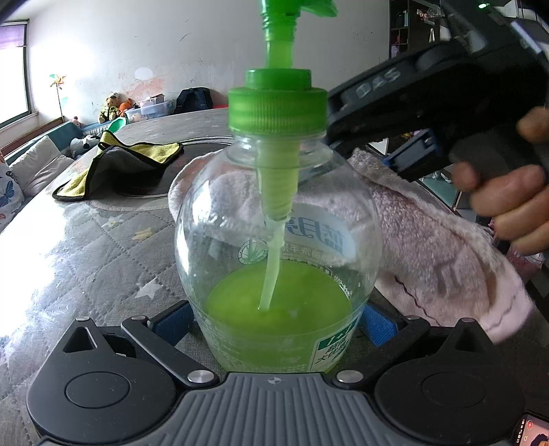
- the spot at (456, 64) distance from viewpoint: 6.9 cm
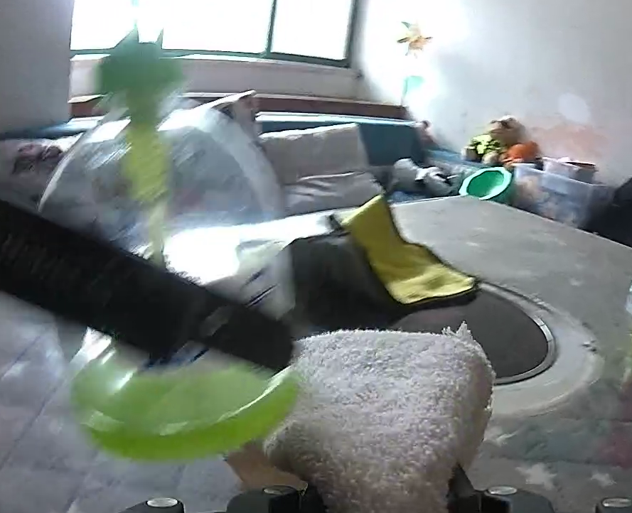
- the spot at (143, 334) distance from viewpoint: 11.6 cm
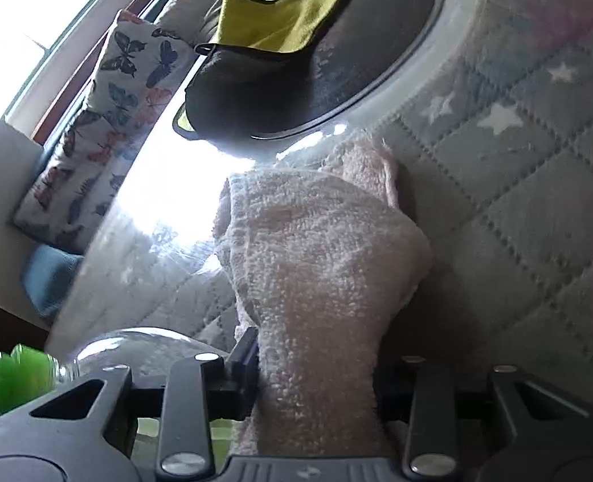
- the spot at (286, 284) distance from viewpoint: 12.4 cm
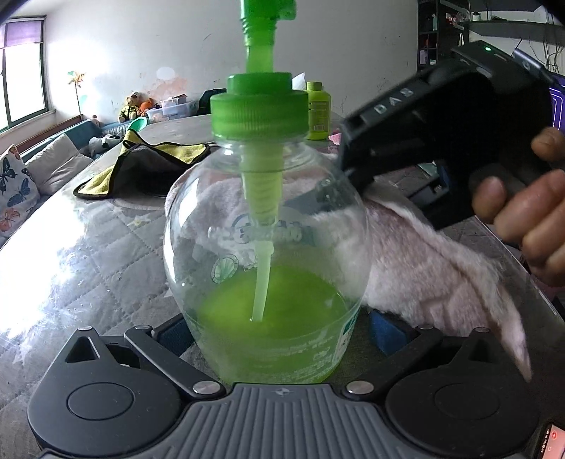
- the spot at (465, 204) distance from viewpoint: 14.1 cm
